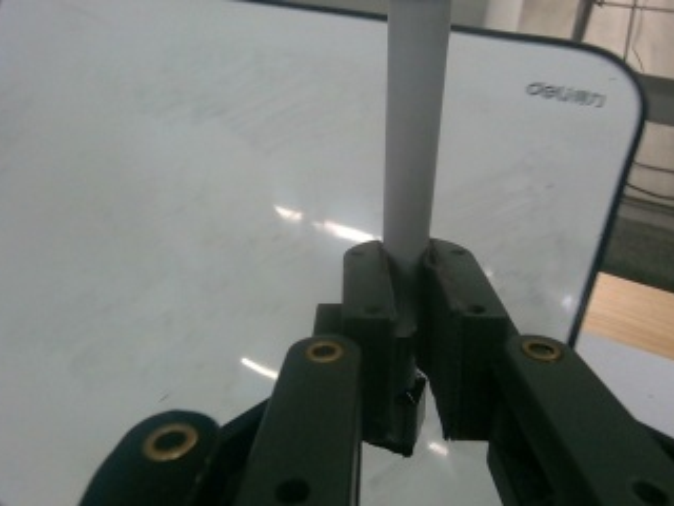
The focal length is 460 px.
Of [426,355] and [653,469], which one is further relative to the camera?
[426,355]

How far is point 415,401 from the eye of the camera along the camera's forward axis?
0.094 metres

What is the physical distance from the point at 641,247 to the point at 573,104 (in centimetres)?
151.9

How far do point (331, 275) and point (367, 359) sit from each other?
0.126m

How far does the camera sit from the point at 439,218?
0.625ft

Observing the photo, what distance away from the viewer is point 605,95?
175 millimetres

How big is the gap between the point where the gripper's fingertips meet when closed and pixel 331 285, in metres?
0.092

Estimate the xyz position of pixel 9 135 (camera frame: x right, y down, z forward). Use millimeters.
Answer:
(-201, -72, 293)

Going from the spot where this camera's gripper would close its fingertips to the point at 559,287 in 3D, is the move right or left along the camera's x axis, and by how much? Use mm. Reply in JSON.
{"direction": "right", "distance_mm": 69}

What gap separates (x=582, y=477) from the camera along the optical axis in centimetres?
4.8

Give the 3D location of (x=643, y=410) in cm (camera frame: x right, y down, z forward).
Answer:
(20.7, 10.6, 29.6)

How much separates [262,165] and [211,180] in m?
0.029

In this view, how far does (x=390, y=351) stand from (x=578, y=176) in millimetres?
138

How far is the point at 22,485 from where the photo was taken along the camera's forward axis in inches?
9.62

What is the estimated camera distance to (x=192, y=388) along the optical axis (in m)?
0.218

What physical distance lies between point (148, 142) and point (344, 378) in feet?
0.745

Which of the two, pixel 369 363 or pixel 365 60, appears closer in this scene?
pixel 369 363

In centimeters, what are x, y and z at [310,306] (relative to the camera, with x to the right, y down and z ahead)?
(-1.1, 2.4, 20.4)

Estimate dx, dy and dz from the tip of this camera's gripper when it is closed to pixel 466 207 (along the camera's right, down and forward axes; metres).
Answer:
(0.038, -0.025, 0.076)

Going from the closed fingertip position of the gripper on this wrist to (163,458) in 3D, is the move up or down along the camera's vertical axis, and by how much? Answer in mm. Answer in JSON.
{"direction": "down", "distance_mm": 18}

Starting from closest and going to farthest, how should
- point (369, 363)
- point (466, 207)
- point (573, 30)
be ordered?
point (369, 363) < point (466, 207) < point (573, 30)

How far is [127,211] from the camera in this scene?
24.9cm

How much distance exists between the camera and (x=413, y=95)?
0.272ft

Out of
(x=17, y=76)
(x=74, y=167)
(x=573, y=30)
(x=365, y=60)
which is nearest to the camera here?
(x=365, y=60)

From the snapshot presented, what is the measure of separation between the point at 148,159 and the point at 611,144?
0.729ft

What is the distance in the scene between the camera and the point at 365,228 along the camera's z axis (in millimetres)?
201

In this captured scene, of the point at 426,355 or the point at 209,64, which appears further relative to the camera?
the point at 209,64
